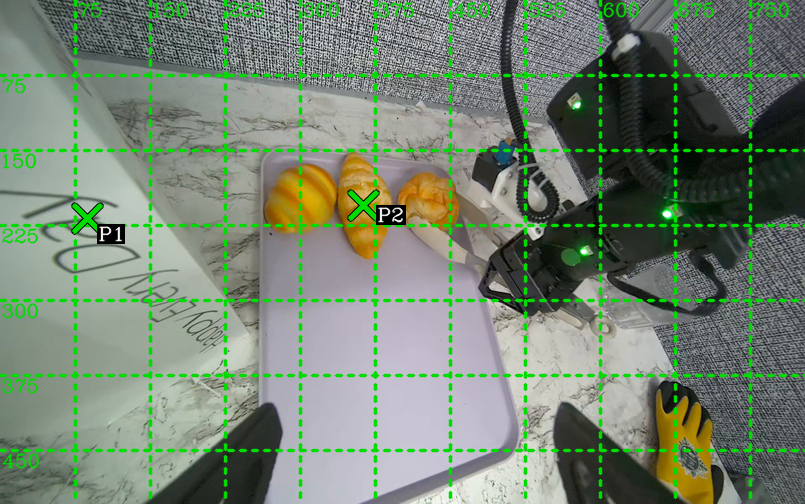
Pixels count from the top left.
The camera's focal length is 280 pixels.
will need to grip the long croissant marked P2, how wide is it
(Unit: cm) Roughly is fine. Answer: 7
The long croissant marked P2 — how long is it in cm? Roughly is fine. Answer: 12
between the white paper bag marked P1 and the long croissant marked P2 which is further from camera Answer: long croissant
